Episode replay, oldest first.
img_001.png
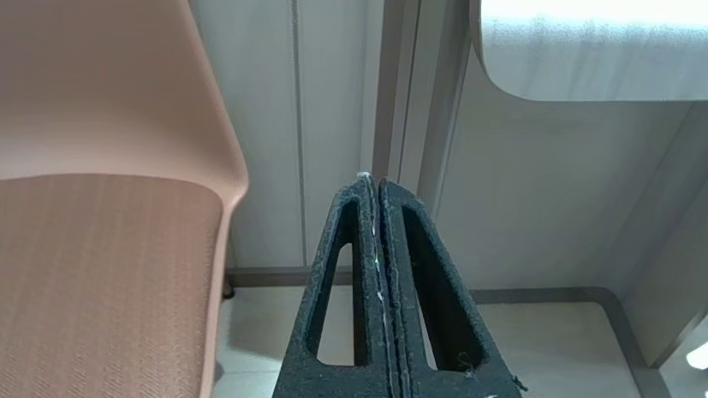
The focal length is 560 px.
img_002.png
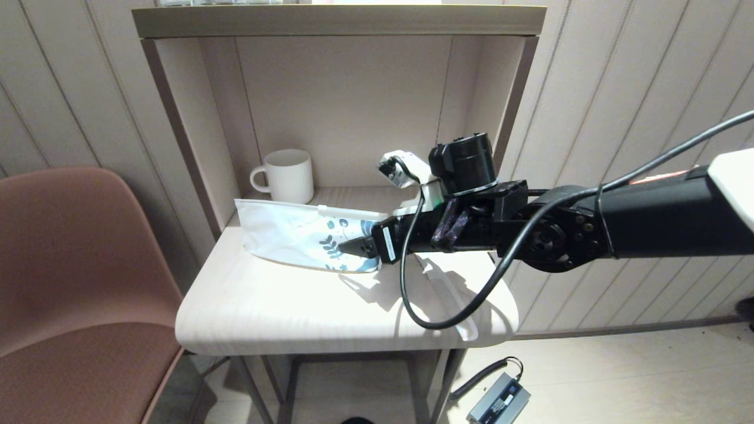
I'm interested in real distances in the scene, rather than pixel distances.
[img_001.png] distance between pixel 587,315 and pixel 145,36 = 914 millimeters
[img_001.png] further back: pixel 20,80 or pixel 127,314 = pixel 20,80
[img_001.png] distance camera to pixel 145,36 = 516 millimeters
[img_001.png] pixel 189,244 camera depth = 493 millimeters
